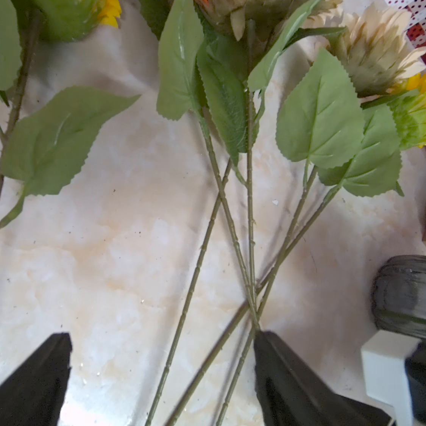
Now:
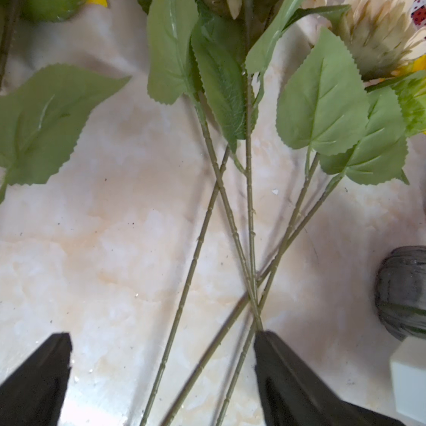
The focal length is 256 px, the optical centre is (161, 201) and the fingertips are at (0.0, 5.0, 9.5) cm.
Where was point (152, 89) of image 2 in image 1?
[160, 106]
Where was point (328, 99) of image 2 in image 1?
[325, 114]
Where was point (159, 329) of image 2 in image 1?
[163, 334]
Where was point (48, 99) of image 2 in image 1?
[64, 117]
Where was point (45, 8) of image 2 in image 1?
[61, 30]
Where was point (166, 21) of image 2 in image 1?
[175, 44]
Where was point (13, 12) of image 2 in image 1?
[32, 36]
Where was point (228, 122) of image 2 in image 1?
[230, 137]
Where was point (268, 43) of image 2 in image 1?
[269, 64]
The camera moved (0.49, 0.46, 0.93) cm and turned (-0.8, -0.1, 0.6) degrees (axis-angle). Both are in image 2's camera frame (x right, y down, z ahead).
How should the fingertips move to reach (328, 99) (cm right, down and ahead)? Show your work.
Same point in image 1: (325, 114)
Lens distortion: small
With the camera's turn undone = (325, 114) rotated by (0.8, 0.1, -0.6) degrees = (325, 108)
Shift in y = 108 - 99 = 9 px, too small to triangulate
Depth: about 22.0 cm
Right of the camera: about 14.4 cm
Down from the camera: about -8.3 cm
From the fingertips = (right, down, depth) - fingertips = (14.4, -8.3, 22.0) - (0.0, 5.0, 9.5) = (14.4, -13.3, 12.5) cm
Between the fingers? no
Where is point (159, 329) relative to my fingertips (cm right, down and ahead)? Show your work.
Same point in image 1: (163, 334)
Lens distortion: small
With the camera's turn undone = (163, 334) rotated by (0.8, 0.1, -0.6) degrees = (165, 329)
Shift in x = 165 - 159 = 6 px, too small to triangulate
Depth: about 19.4 cm
Right of the camera: about -0.2 cm
Down from the camera: about 9.1 cm
From the fingertips = (right, down, depth) - fingertips = (-0.2, 9.1, 19.4) - (0.0, 5.0, 9.5) = (-0.2, 4.1, 9.9) cm
Between the fingers? no
